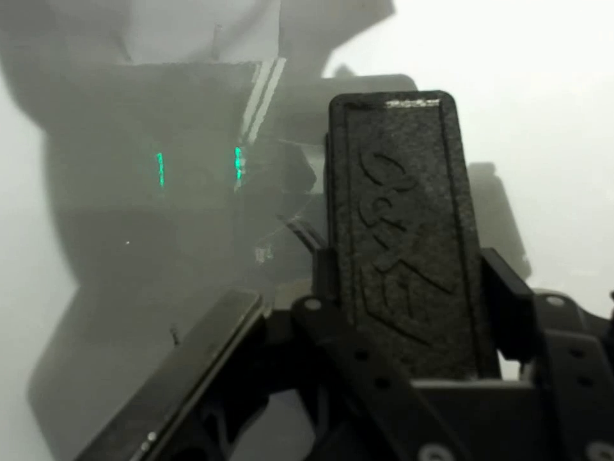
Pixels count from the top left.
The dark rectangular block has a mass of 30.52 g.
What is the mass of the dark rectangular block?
30.52 g
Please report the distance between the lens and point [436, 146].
~17.8 cm
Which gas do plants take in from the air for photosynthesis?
Carbon dioxide
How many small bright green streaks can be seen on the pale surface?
There are two bright green streaks.
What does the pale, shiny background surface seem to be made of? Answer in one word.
Whiteboard
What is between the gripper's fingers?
A dark rectangular block with a raised border and raised markings on its face is between them.
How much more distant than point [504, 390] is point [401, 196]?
~7.5 cm
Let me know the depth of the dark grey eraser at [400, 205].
~16.7 cm
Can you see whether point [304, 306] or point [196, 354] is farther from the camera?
point [304, 306]
